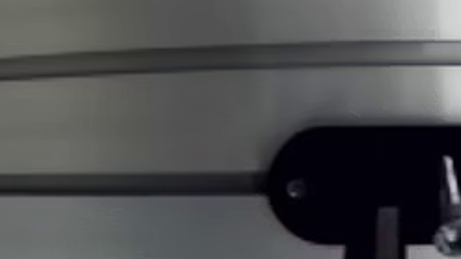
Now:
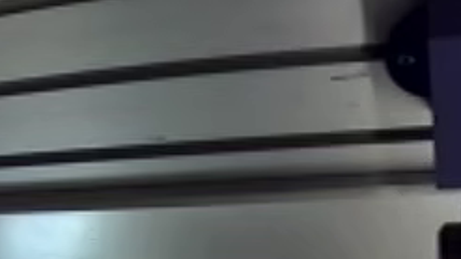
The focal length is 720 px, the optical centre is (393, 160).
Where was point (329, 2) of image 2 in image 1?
out of view
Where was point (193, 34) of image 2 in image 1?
out of view
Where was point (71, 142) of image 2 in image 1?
out of view
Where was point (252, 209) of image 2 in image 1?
out of view
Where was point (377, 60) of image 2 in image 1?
out of view
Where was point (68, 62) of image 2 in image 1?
out of view
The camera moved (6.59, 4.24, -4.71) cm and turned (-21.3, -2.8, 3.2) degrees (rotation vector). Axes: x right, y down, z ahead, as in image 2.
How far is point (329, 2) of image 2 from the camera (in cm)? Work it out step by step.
Match in image 1: out of view, so can't triangulate
Depth by eye ≈ 34.8 cm
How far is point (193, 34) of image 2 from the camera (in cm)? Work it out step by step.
Match in image 1: out of view, so can't triangulate
Depth by eye ≈ 35.8 cm
